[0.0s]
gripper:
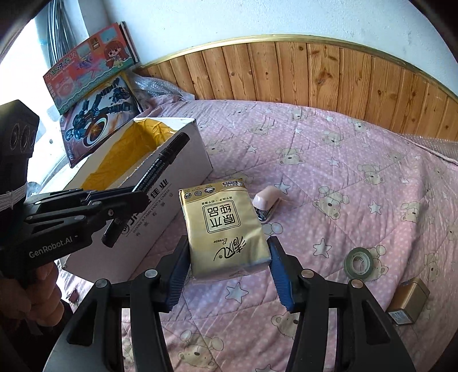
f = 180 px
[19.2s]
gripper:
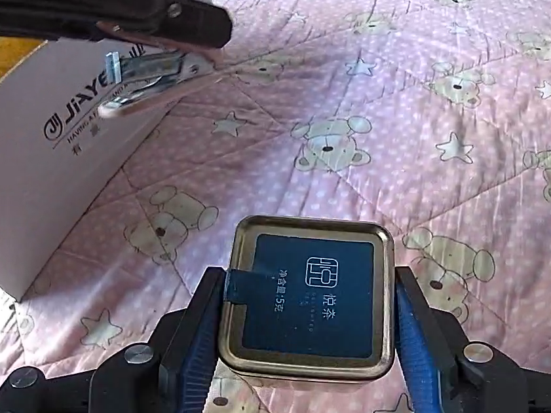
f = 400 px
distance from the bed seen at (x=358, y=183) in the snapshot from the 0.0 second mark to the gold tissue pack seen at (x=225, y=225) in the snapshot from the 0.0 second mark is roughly 0.287 meters
